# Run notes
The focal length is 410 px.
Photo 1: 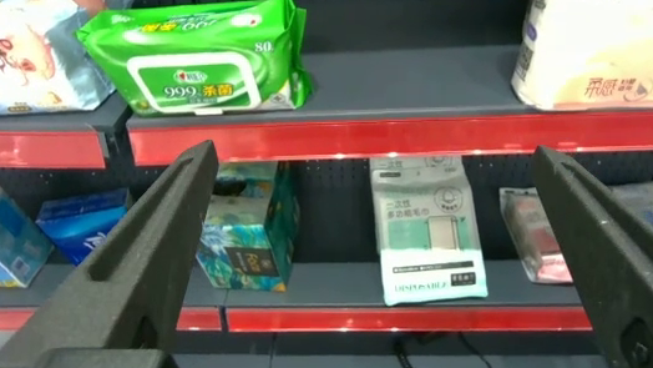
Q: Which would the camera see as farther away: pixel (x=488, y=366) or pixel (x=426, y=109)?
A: pixel (x=488, y=366)
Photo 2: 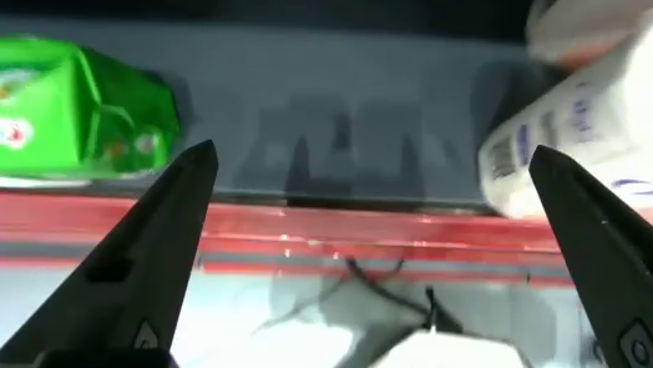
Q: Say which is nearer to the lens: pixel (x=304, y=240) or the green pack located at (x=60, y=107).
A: green pack located at (x=60, y=107)
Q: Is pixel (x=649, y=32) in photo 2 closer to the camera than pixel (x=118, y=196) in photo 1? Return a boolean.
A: true
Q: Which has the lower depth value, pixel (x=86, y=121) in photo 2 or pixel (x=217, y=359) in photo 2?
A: pixel (x=86, y=121) in photo 2
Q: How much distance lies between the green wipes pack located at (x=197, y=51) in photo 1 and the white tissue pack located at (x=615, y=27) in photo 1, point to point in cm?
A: 36.4
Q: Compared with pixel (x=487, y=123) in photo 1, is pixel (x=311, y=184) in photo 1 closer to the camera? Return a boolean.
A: false
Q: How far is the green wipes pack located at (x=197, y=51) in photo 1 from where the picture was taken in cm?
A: 37.1
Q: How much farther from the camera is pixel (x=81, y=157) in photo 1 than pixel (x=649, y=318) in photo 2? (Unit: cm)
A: 36.6
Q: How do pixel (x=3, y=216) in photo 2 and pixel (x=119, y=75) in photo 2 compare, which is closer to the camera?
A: pixel (x=119, y=75) in photo 2
